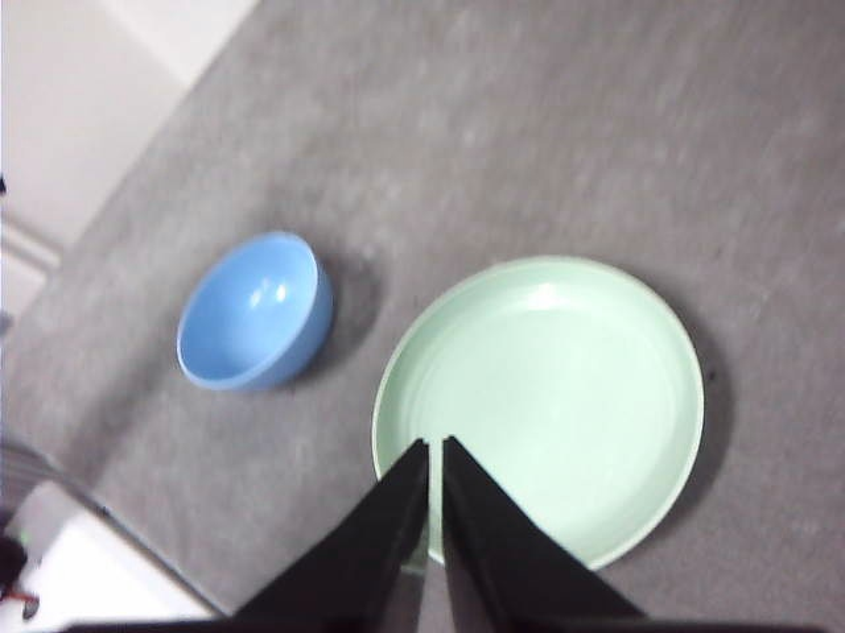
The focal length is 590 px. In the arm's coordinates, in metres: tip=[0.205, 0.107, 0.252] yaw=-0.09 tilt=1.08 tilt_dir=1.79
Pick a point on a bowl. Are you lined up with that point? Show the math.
Bowl: pixel (254, 313)
Going straight down, the gripper lands at: (663, 625)
Offset right in the picture ≈ -0.284 m
Offset up in the picture ≈ 0.257 m
Picture right, in the arm's axes = (cos(yaw), sin(yaw)) = (cos(-0.09), sin(-0.09)) = (0.996, -0.090)
Picture up, in the arm's axes = (-sin(yaw), cos(yaw)) = (0.090, 0.996)
Move = offset right × picture right + offset up × picture up = -0.284 × (0.996, -0.090) + 0.257 × (0.090, 0.996) = (-0.260, 0.282) m
Goal = tip + move = (0.205, 0.107) + (-0.260, 0.282) = (-0.055, 0.389) m
Length of the move = √((-0.260)² + 0.282²) = 0.384 m
Lined up (within 0.02 m)? 0.384 ≥ 0.02, so no
